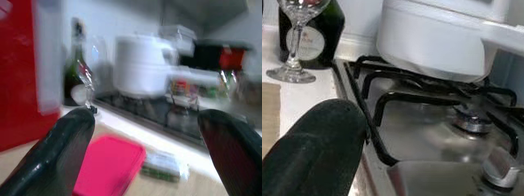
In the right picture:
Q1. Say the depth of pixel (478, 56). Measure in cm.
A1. 48.6

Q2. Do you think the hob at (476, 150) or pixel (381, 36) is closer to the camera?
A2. hob at (476, 150)

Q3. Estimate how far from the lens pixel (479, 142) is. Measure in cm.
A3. 36.9

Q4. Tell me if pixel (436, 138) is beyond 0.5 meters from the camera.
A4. No.

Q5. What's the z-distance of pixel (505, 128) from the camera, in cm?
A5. 35.1

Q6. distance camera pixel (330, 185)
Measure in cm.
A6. 7.6

